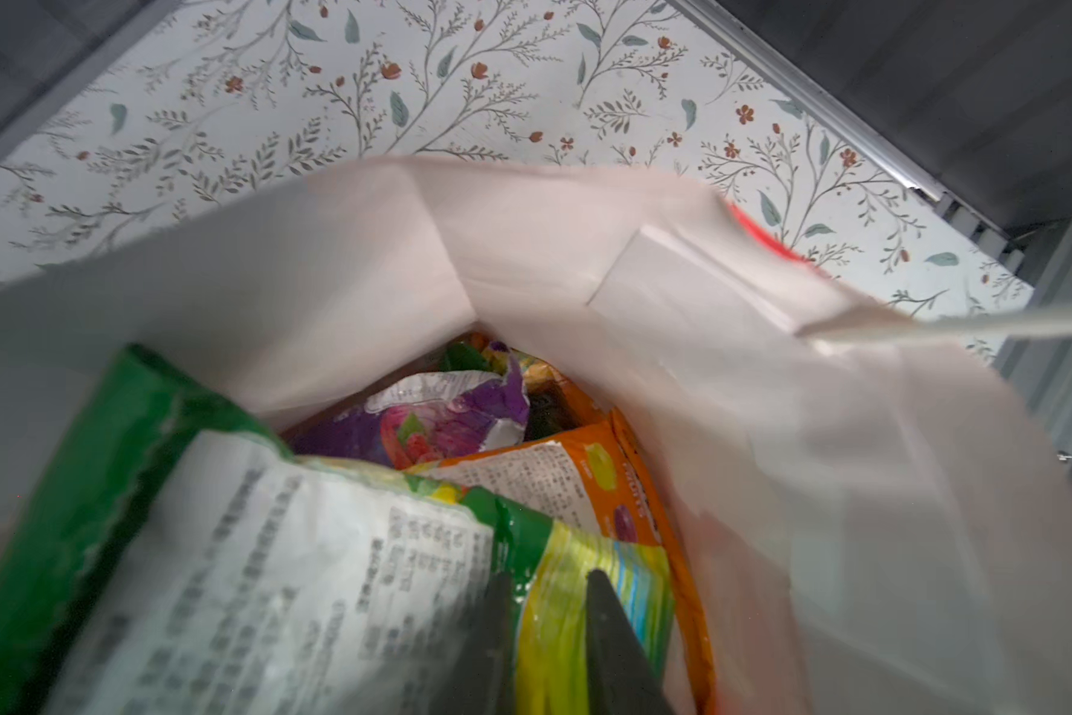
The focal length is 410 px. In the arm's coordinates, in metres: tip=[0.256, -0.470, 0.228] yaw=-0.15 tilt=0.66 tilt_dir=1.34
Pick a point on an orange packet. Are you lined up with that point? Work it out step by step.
Orange packet: at (543, 475)
Where the gripper would land if lowered vertically: (549, 592)
Error right in the image ≈ 0.000 m
Error up in the image ≈ 0.023 m
Image right, in the arm's axes = (cos(yaw), sin(yaw)) = (cos(-0.15), sin(-0.15)) = (0.989, -0.149)
Image up, in the arm's axes = (-sin(yaw), cos(yaw)) = (0.149, 0.989)
Move = error right · image right + error up · image up = 0.000 · (0.989, -0.149) + 0.023 · (0.149, 0.989) = (0.003, 0.023) m
Target = tip + move = (0.256, -0.470) + (0.003, 0.023) = (0.259, -0.447) m
Length of the move = √(0.003² + 0.023²) = 0.023 m
Lined up (within 0.02 m)? 0.023 ≥ 0.02, so no
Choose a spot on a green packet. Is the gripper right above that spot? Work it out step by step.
Green packet: at (180, 616)
Where the gripper would land if lowered vertically: (549, 592)
Error right in the image ≈ -0.059 m
Error up in the image ≈ 0.007 m, after correcting for the viewing angle (in raw pixels, the point is below the landing spot)
Image right, in the arm's axes = (cos(yaw), sin(yaw)) = (cos(-0.15), sin(-0.15)) = (0.989, -0.149)
Image up, in the arm's axes = (-sin(yaw), cos(yaw)) = (0.149, 0.989)
Move = error right · image right + error up · image up = -0.059 · (0.989, -0.149) + 0.007 · (0.149, 0.989) = (-0.057, 0.016) m
Target = tip + move = (0.256, -0.470) + (-0.057, 0.016) = (0.199, -0.454) m
Length of the move = √((-0.057)² + 0.016²) = 0.059 m
Lined up (within 0.02 m)? 0.059 ≥ 0.02, so no
